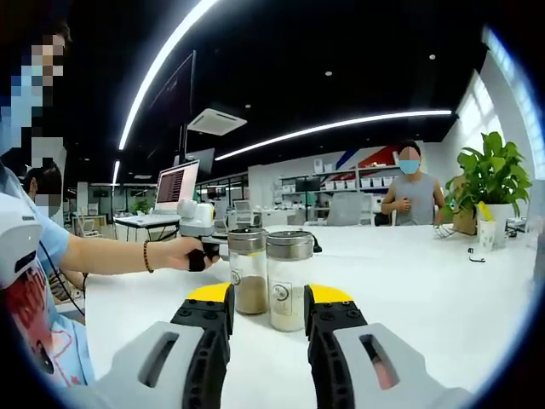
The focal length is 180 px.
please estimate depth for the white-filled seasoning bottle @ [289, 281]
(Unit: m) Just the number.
0.180
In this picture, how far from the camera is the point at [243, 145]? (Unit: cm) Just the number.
473.3
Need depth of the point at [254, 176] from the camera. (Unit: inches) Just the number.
214.1
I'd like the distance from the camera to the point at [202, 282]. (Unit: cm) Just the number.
33.3
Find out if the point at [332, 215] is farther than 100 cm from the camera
Yes
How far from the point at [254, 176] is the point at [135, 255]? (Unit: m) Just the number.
5.270
